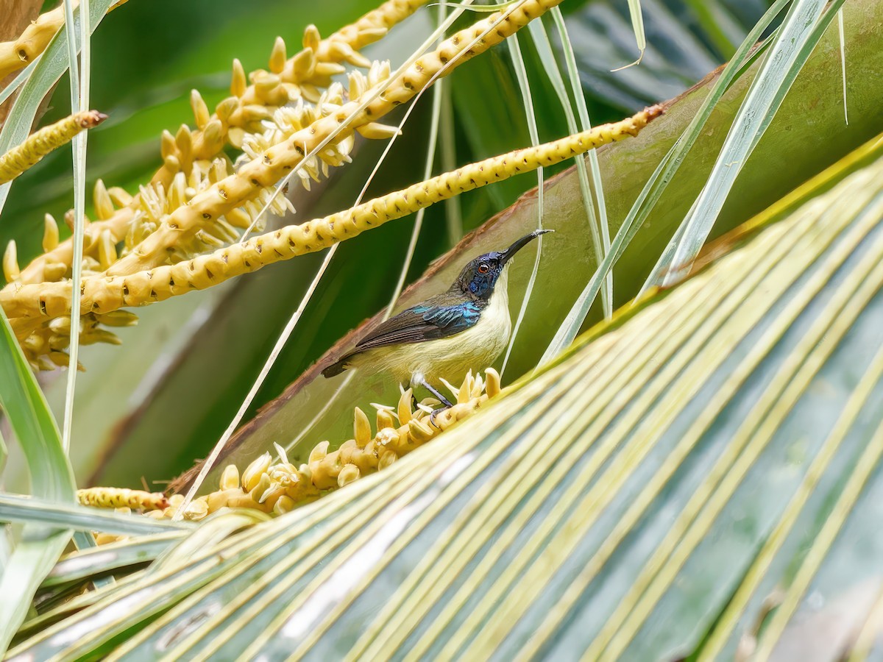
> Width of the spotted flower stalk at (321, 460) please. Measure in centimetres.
approx. 1.8 cm
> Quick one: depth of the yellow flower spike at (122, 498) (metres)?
approx. 0.395 m
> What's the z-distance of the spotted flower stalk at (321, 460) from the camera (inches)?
approx. 16.9 in
